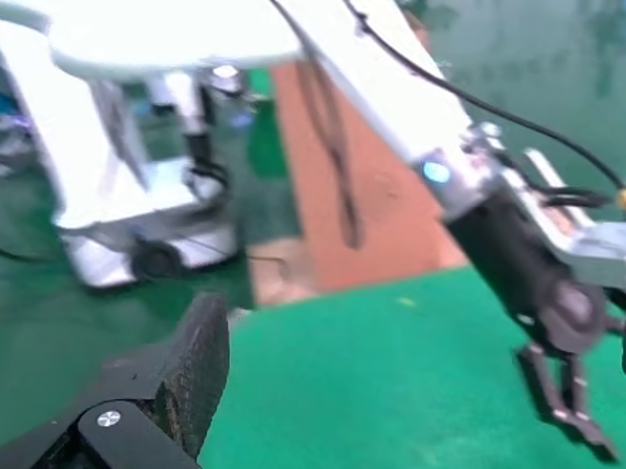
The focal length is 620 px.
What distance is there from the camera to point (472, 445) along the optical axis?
593mm

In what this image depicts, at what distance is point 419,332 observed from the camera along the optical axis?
752 mm

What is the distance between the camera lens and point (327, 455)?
604 mm

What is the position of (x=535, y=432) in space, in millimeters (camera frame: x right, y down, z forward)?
(226, 201, 597)

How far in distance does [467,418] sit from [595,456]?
0.431 ft

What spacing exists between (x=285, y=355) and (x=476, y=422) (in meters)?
0.241

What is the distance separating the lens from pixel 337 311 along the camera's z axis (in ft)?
2.646

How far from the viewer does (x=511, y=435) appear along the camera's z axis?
59.6 centimetres

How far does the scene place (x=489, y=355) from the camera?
70.4cm

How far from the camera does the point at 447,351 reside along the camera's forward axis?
71.9cm

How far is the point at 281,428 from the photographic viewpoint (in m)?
0.643

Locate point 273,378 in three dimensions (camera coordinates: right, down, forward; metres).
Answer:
(-0.044, 0.164, 0.707)

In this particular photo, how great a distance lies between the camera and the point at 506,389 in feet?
2.139

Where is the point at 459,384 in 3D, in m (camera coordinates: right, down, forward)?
(0.164, 0.167, 0.669)
